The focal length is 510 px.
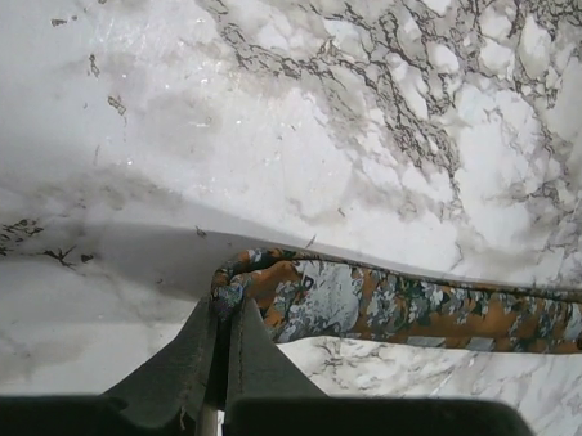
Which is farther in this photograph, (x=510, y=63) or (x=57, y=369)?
(x=510, y=63)

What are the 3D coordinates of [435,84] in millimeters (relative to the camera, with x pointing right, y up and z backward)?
(64, 59, -233)

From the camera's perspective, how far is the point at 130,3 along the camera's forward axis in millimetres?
137

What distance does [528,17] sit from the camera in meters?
0.26

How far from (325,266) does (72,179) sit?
0.11m

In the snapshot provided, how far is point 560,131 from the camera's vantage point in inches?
12.83

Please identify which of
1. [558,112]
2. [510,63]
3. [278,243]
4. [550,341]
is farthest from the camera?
[550,341]

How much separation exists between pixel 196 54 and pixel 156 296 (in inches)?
3.24

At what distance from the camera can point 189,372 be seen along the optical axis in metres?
0.09

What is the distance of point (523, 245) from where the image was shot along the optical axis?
35.2 centimetres

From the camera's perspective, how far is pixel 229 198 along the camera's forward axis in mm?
181

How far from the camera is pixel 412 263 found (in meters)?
0.27

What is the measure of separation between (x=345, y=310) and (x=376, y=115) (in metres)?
0.09

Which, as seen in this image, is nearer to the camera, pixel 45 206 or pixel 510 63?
pixel 45 206

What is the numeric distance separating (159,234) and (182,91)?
47 millimetres

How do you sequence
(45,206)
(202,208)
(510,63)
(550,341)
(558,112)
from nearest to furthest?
(45,206), (202,208), (510,63), (558,112), (550,341)

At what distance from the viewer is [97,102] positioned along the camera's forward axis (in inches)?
5.51

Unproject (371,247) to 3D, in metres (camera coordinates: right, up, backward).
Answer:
(0.038, -0.014, -0.244)

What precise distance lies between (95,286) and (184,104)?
0.212 feet

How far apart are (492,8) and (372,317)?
0.15m

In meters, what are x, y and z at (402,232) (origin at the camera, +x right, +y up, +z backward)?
(0.055, -0.007, -0.256)

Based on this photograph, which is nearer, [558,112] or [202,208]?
[202,208]

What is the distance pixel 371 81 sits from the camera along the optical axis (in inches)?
8.13
